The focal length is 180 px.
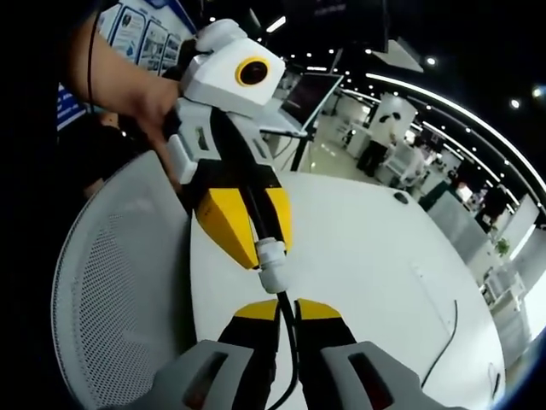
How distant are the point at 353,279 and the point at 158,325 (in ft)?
1.240

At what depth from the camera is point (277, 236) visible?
0.386 ft

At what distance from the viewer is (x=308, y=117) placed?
0.530m

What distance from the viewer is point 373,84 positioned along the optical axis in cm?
399.0

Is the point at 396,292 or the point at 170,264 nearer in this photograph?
the point at 170,264

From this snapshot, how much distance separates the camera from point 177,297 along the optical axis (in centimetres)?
23.3

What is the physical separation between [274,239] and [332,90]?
21.40 inches

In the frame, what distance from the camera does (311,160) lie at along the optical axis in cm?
301.4

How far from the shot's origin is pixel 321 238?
16.80 inches

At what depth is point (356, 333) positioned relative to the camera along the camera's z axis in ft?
0.839

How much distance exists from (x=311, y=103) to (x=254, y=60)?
0.505 metres

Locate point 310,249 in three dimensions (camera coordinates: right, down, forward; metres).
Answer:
(0.064, 0.082, 0.389)

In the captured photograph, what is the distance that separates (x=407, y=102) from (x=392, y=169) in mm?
3130

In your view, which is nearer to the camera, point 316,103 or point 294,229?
point 294,229

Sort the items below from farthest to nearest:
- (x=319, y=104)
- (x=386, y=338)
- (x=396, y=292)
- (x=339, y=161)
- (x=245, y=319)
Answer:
(x=339, y=161) > (x=319, y=104) > (x=396, y=292) > (x=386, y=338) > (x=245, y=319)

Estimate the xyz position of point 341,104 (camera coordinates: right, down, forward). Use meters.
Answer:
(1.878, -3.356, 4.668)

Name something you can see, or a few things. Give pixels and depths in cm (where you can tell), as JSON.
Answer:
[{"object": "gland", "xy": [271, 260], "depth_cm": 10.5}, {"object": "black cable", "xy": [289, 328]}]

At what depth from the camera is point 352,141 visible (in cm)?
378.0
